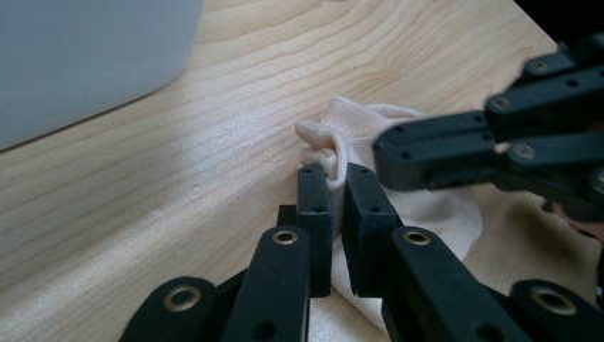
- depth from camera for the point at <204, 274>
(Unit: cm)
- Approximately 10.5 cm
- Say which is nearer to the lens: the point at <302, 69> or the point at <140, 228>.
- The point at <140, 228>
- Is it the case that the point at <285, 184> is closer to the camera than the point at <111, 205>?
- No
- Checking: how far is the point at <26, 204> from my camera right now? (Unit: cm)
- Approximately 9.3 cm
